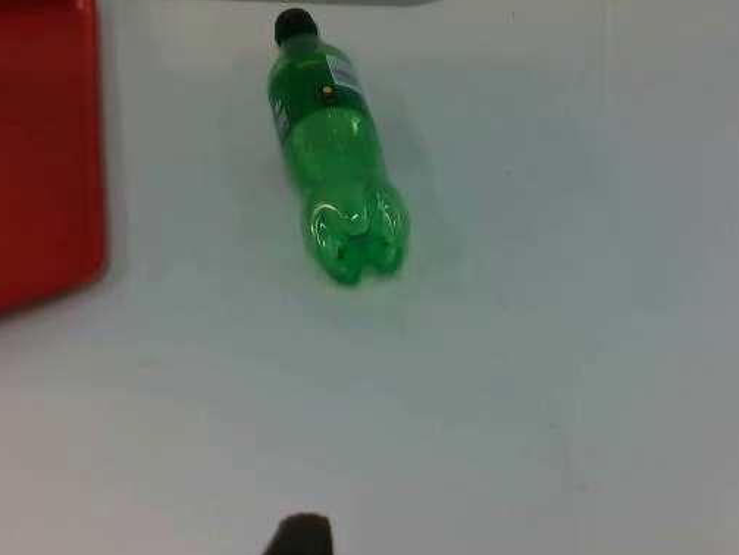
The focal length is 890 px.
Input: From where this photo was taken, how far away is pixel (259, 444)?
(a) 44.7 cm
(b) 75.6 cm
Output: a
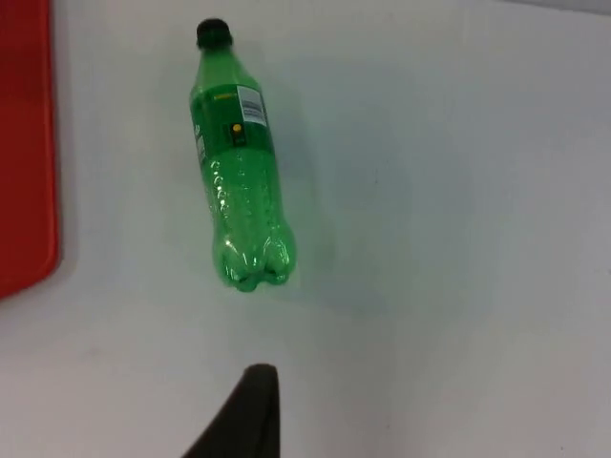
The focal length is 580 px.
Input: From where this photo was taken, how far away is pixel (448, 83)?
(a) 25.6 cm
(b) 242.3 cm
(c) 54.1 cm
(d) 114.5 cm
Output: c
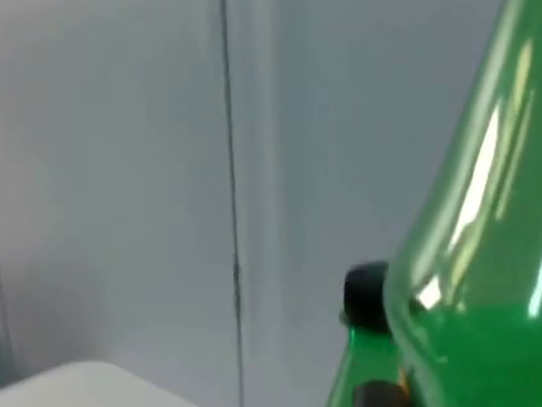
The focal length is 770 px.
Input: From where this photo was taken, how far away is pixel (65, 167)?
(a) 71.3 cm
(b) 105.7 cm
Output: a
